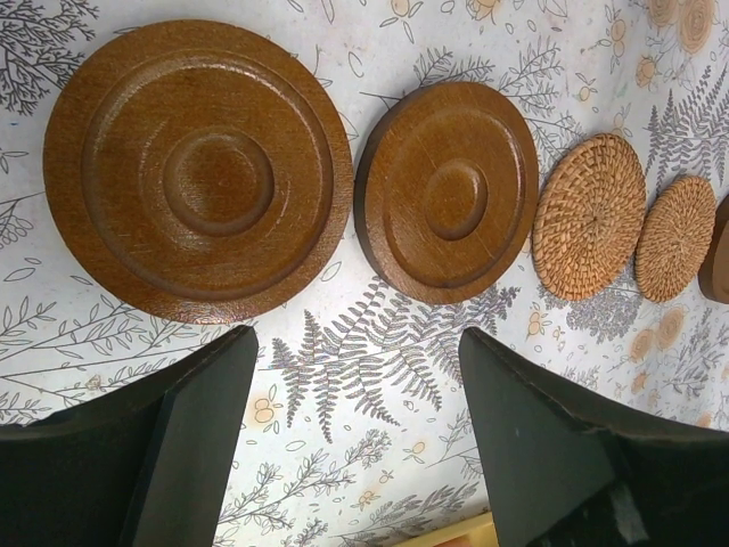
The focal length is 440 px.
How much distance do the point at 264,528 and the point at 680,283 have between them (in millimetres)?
357

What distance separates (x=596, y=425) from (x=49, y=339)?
17.7cm

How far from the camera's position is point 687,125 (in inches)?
12.35

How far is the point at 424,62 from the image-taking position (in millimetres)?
201

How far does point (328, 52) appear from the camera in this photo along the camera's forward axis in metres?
0.180

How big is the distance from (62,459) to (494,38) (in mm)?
237

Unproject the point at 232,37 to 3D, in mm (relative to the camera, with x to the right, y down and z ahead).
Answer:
(-46, -83, 151)

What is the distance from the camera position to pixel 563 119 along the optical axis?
25.3 centimetres

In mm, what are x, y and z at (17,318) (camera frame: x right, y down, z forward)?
(-122, 14, 153)

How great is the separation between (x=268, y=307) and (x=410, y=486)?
163 mm

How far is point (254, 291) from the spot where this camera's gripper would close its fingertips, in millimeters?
54

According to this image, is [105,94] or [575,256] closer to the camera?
[105,94]

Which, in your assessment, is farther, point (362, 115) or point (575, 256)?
point (575, 256)

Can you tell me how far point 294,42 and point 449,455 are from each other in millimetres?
248

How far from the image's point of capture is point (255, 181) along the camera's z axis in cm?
17.2

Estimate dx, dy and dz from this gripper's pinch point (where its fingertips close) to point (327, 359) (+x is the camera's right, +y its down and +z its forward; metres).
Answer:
(-0.016, 0.021, 0.070)

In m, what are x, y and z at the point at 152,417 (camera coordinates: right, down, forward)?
(-0.038, 0.024, 0.077)

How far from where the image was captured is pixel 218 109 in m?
0.158

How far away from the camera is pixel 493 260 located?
24.2cm

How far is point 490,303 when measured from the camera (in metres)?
0.265

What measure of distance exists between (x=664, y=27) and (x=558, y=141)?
0.109m

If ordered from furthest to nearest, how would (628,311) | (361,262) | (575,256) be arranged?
1. (628,311)
2. (575,256)
3. (361,262)

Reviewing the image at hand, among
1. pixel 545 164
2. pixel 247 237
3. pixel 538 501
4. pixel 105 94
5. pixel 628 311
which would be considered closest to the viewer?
pixel 538 501

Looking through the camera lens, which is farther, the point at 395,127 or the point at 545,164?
the point at 545,164

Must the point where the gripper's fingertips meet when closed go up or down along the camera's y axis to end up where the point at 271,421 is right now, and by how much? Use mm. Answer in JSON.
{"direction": "down", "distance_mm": 50}

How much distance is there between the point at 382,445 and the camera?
0.831 feet

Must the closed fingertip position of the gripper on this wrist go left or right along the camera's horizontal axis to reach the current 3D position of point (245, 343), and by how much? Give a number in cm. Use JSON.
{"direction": "left", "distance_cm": 3.4}
